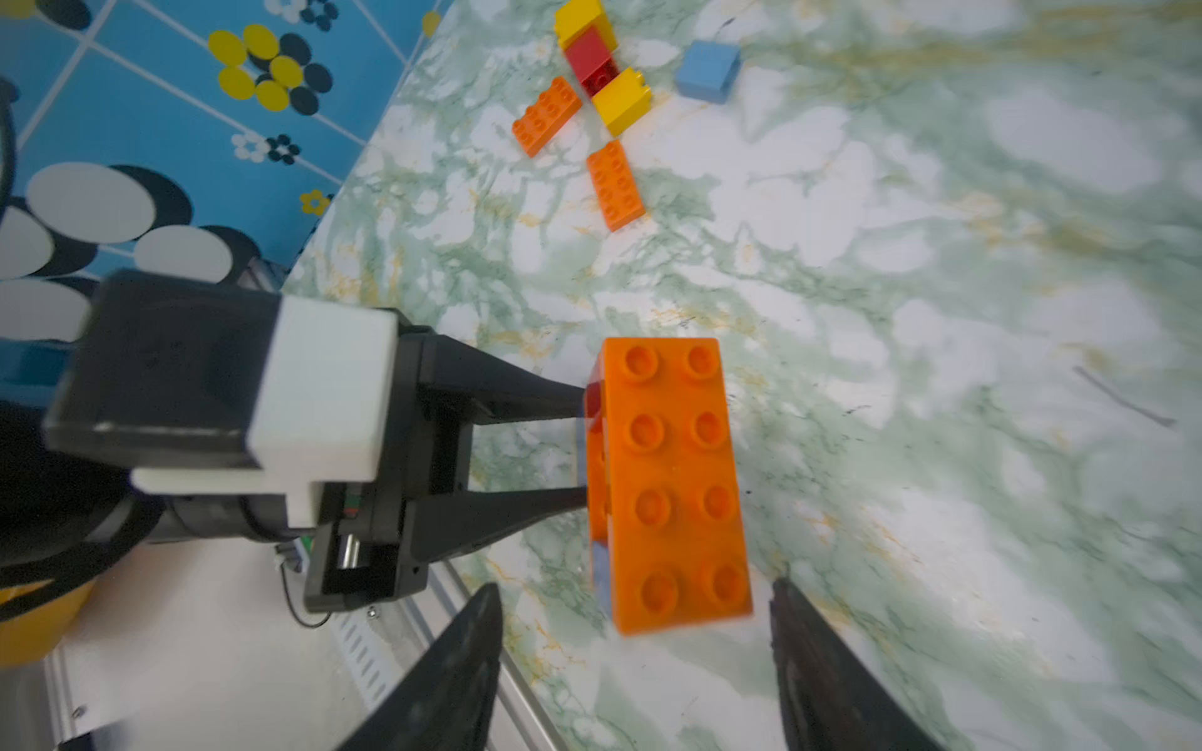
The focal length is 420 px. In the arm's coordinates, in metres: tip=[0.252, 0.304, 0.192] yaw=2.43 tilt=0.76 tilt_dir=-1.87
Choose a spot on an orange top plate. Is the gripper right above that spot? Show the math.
Orange top plate: at (673, 482)
Going straight down, the gripper lands at: (646, 610)
Gap right in the picture ≈ 0.009 m
Gap up in the picture ≈ 0.026 m
Picture right, in the arm's axes = (cos(yaw), sin(yaw)) = (cos(2.43), sin(2.43)) = (-0.757, 0.653)
Picture up, in the arm's axes = (-sin(yaw), cos(yaw)) = (-0.653, -0.757)
Move = gap right * picture right + gap up * picture up = 0.009 * (-0.757, 0.653) + 0.026 * (-0.653, -0.757) = (-0.024, -0.014) m
Target = tip + move = (0.252, 0.304) + (-0.024, -0.014) = (0.228, 0.290) m
Length of the move = sqrt((-0.024)^2 + (-0.014)^2) = 0.028 m
Lined up (within 0.02 m)? 0.028 >= 0.02, so no
